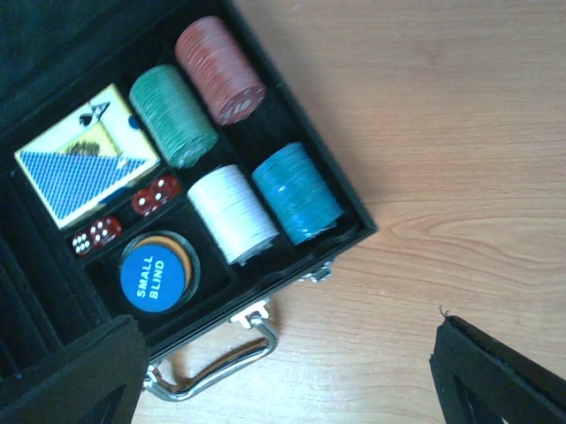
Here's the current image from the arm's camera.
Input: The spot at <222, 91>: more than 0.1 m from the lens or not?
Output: Yes.
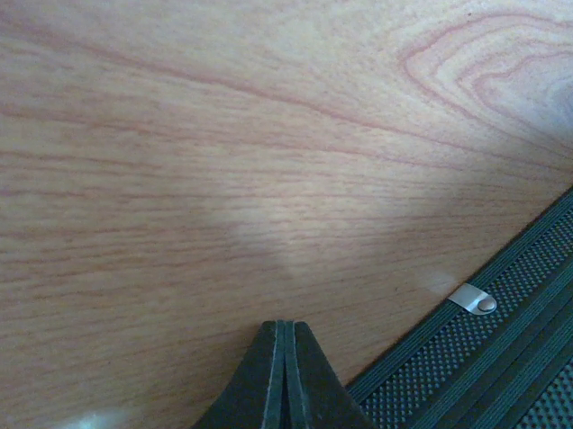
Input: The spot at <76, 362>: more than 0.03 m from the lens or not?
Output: Yes.
